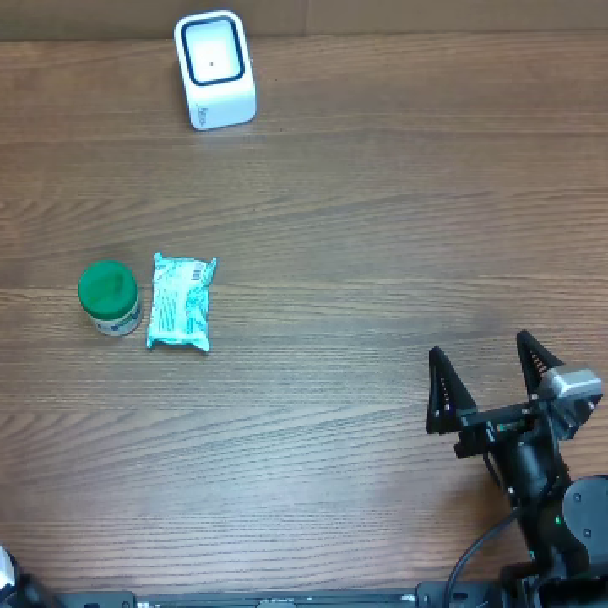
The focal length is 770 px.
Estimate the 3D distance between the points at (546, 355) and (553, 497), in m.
0.16
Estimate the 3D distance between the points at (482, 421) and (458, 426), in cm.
2.2
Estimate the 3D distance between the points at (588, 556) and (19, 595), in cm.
46.7
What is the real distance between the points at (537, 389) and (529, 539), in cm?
15.5
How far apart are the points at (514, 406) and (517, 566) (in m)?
0.15
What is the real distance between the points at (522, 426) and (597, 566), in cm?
13.9
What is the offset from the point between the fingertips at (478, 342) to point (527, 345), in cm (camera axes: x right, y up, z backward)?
4.9, -0.4, -0.5
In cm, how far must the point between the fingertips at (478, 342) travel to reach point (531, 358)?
5.8
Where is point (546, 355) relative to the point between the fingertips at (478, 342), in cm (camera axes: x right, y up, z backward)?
5.9, -1.2, 1.7
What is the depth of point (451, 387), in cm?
69.5
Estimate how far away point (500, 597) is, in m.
0.71
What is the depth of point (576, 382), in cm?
71.0
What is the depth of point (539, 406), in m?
0.76
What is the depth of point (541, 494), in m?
0.67
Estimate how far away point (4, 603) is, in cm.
66.6
